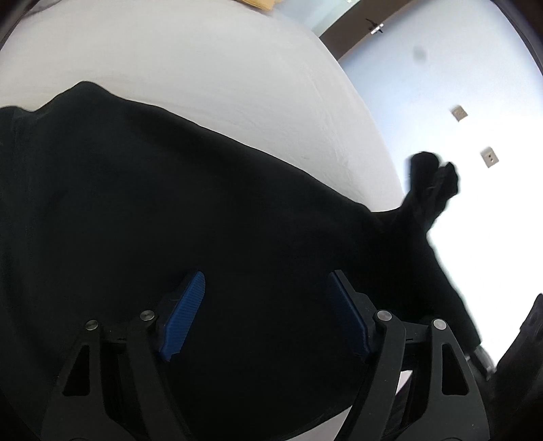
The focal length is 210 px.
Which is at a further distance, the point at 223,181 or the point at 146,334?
the point at 223,181

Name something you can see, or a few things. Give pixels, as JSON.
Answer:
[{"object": "wall", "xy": [457, 112]}, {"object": "white bed", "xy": [203, 67]}]

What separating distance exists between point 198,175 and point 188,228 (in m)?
0.043

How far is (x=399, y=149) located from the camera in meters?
1.107

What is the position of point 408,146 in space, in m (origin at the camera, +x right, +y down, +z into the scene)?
(0.874, -0.475, 1.052)

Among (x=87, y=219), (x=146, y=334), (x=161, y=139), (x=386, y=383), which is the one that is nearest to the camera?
(x=386, y=383)

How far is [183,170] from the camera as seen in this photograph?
149mm

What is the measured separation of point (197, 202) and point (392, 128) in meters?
1.464

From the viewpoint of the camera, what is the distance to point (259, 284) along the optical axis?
143 millimetres

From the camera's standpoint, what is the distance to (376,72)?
4.007 ft

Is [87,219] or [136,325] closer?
[136,325]

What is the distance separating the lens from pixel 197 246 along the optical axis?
0.441ft

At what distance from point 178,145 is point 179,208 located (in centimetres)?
5.5

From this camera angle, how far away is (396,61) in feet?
3.480

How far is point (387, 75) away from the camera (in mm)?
1150

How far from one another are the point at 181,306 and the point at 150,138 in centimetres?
13.6

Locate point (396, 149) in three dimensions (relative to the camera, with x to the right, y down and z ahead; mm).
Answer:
(823, -474, 1124)

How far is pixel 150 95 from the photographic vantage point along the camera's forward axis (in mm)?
214
